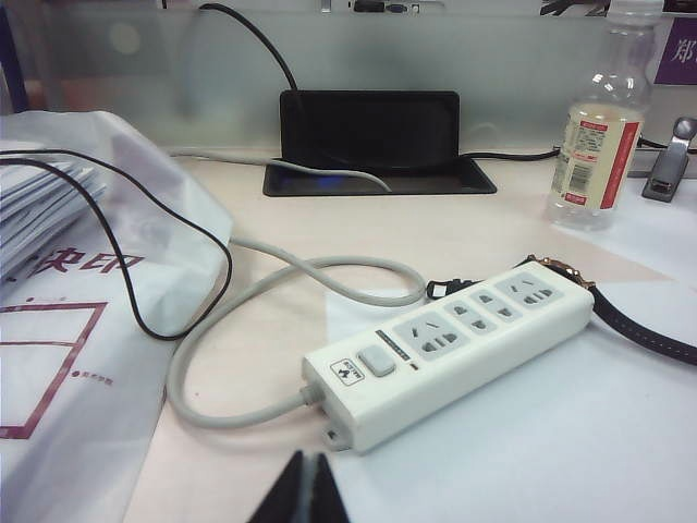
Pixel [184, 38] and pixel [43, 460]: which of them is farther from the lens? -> pixel [184, 38]
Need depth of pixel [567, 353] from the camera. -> approximately 13.2 in
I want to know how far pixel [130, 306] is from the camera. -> approximately 12.2 in
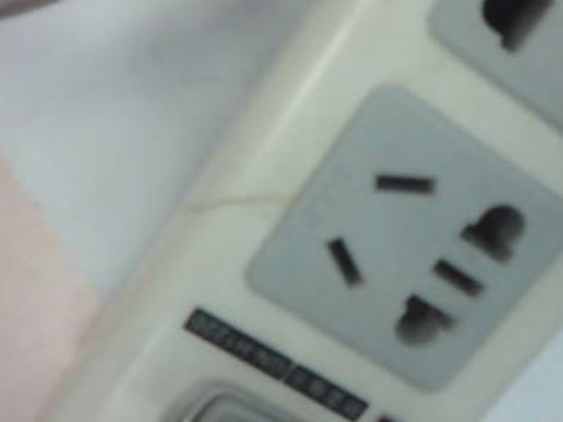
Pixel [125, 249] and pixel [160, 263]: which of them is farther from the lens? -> pixel [125, 249]
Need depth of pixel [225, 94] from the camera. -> approximately 4.7 in
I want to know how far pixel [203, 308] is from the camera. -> approximately 3.7 in
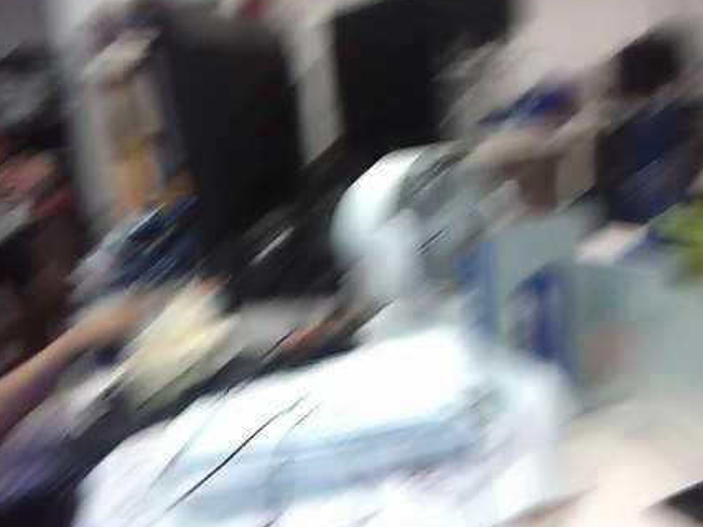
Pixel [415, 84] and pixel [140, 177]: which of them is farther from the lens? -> pixel [140, 177]
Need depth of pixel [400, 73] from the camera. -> approximately 59.1 in
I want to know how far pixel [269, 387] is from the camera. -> approximately 34.7 in
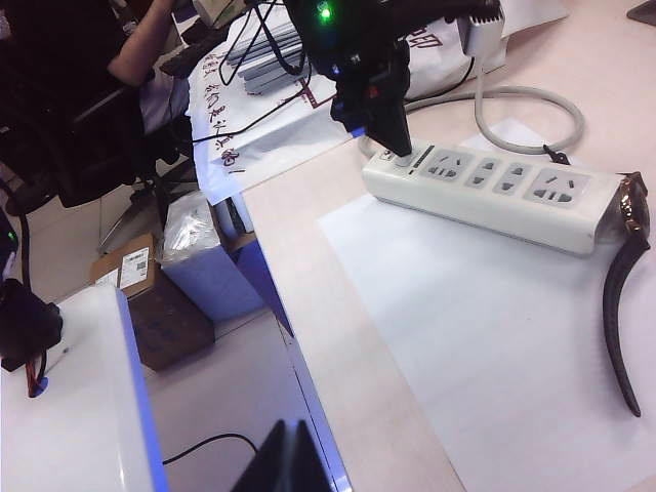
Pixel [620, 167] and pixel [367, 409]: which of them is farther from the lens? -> pixel [620, 167]
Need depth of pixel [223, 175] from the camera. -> approximately 21.9 in
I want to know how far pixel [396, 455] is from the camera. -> approximately 10.9 in
